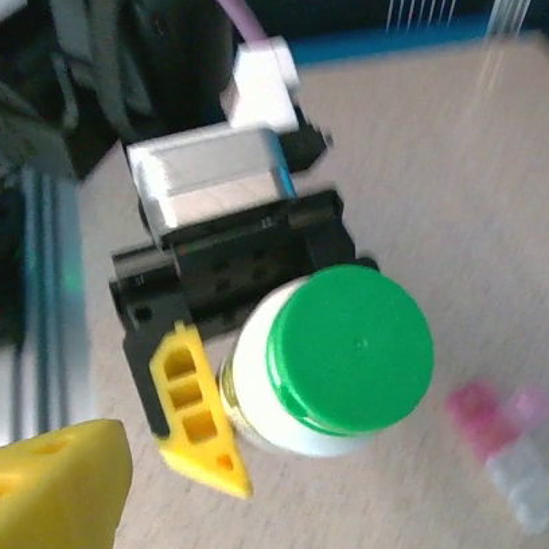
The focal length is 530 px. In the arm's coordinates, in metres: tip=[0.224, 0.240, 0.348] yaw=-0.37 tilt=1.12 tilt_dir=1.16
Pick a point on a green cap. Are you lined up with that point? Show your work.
Green cap: at (350, 342)
Spot straight below the gripper: below the picture
Gap right in the picture ≈ 0.003 m
Gap up in the picture ≈ 0.028 m
Picture right, in the arm's axes = (cos(yaw), sin(yaw)) = (cos(-0.37), sin(-0.37)) = (0.932, -0.362)
Picture up, in the arm's axes = (-sin(yaw), cos(yaw)) = (0.362, 0.932)
Move = gap right × picture right + gap up × picture up = 0.003 × (0.932, -0.362) + 0.028 × (0.362, 0.932) = (0.013, 0.025) m
Goal = tip + move = (0.224, 0.240) + (0.013, 0.025) = (0.237, 0.265) m
Length of the move = √(0.013² + 0.025²) = 0.028 m
Lined up (within 0.02 m)? 0.028 ≥ 0.02, so no
